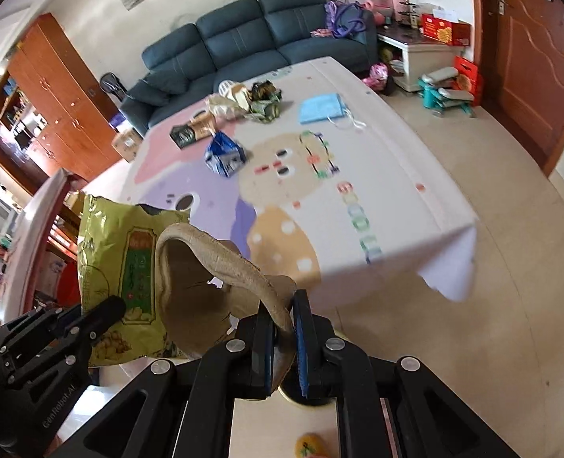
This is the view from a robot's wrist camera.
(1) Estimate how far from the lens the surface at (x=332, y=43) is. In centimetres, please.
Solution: ~143.6 cm
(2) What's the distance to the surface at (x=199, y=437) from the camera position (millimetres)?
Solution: ~41 mm
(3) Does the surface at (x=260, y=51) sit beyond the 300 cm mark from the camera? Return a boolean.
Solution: False
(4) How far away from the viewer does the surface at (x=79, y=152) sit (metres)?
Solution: ~2.088 m
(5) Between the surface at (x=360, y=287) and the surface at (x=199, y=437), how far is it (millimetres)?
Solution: ~317 mm
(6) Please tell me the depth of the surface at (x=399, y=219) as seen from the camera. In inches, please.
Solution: ~11.1 in
